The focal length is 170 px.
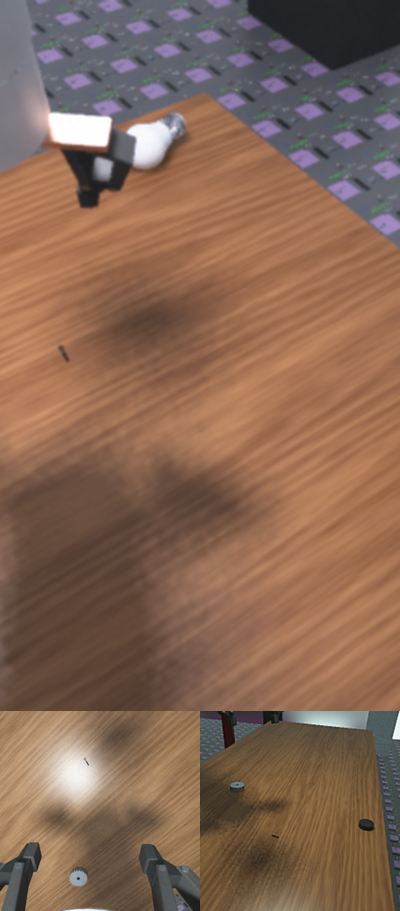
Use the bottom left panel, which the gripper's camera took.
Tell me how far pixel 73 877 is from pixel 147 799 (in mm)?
240

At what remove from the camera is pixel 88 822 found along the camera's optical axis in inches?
14.84

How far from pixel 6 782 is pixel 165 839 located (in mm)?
372

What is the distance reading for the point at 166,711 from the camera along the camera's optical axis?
33.6 cm

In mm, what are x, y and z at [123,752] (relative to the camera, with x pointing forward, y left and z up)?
(347, -48, 117)

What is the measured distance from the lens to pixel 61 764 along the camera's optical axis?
34.1 cm

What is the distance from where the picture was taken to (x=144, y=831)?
1.294 ft

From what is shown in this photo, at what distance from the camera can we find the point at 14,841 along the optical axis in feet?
1.22

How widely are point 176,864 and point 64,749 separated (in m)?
0.37

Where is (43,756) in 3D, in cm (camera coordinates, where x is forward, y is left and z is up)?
(33.5, 11.3, 10.9)

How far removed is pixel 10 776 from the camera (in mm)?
338

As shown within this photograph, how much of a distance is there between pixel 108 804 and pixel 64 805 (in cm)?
9.6

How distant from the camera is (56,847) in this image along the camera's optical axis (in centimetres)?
38.5

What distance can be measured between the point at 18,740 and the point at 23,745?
1.2 cm

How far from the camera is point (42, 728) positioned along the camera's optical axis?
32.2 cm

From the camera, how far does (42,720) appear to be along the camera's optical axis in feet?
1.04

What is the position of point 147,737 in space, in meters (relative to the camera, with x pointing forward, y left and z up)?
(0.344, -0.093, 0.145)
